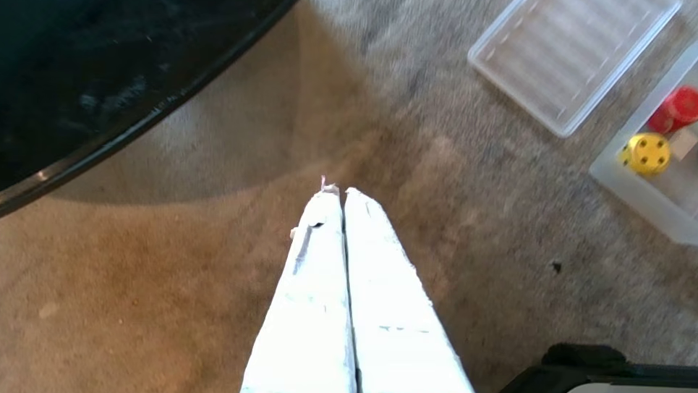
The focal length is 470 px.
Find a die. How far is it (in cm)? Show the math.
Pixel: (644, 153)
Opposite edges: (645, 133), (645, 175)
Size in the image = 175 − 133 = 42 px
Actual size ≈ 5.5 cm
Distance from the camera = focal length × actual size / size in the image = 470 × 5.5 / 42 = 61.5 cm
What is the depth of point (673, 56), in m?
0.671
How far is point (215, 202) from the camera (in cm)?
66.3
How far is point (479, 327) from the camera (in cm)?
63.9
